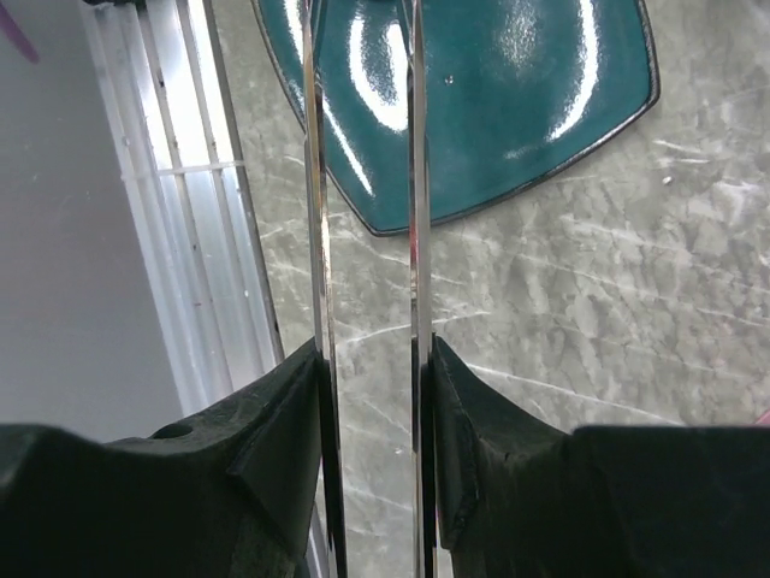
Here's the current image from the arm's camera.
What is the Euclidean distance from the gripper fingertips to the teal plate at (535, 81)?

18.4 cm

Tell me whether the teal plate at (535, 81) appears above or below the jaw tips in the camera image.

above

